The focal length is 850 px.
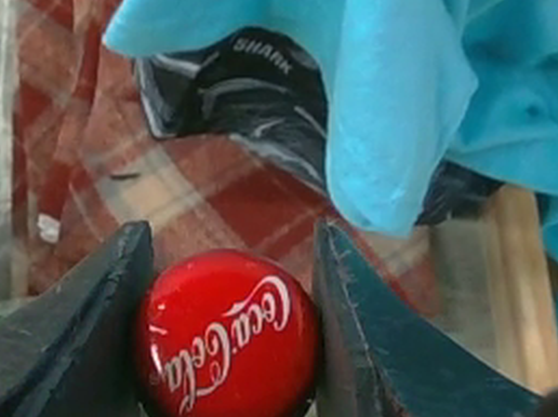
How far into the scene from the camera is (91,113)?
45.6cm

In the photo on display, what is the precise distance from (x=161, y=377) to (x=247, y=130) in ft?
0.994

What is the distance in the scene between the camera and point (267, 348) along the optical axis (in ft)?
0.301

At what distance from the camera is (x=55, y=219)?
17.08 inches

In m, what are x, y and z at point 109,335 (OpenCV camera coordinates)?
(-0.019, 0.014, 0.095)

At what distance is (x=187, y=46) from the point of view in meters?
0.261

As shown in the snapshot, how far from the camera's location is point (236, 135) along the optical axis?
38.9 centimetres

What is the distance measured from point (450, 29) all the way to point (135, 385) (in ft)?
0.703

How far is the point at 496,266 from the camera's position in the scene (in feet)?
1.444

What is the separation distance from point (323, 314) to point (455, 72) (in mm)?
171

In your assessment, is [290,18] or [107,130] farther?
[107,130]

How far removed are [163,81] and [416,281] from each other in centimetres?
17.0

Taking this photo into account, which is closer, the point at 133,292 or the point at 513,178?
the point at 133,292

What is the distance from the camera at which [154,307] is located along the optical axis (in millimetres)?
104

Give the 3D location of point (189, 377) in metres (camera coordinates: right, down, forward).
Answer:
(-0.009, 0.017, 0.090)

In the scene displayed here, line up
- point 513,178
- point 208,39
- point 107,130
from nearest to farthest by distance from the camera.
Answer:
1. point 208,39
2. point 513,178
3. point 107,130

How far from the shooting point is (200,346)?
100 mm

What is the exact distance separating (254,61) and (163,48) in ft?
0.276

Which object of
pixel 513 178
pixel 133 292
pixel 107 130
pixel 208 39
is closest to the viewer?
pixel 133 292

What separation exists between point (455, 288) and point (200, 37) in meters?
0.250

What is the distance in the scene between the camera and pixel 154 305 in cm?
10.5

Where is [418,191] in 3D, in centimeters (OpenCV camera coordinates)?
(4.6, -0.6, 28.5)

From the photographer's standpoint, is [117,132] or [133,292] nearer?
[133,292]
